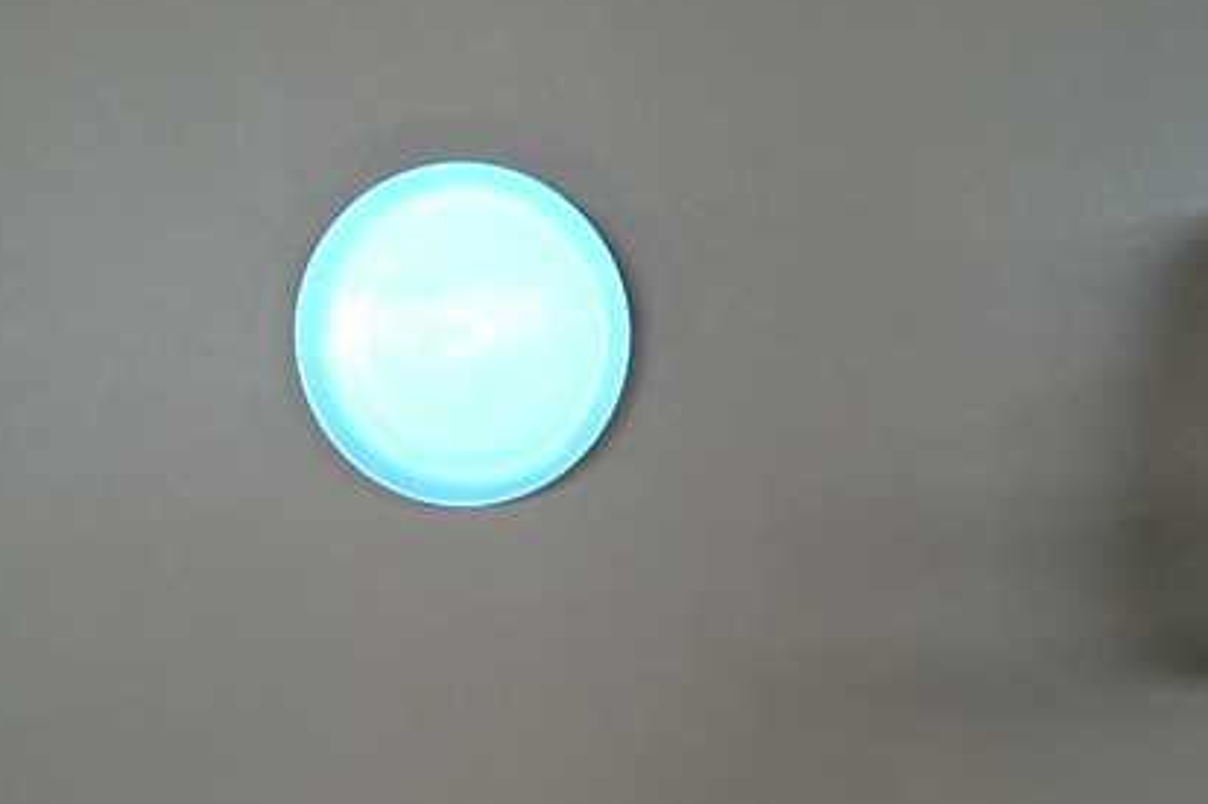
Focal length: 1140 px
Measure the width of the light blue plate from the image. Answer in metres. Answer: 0.185 m
How far away does the light blue plate sit from the point where this was shot? Answer in metres. Answer: 0.628 m
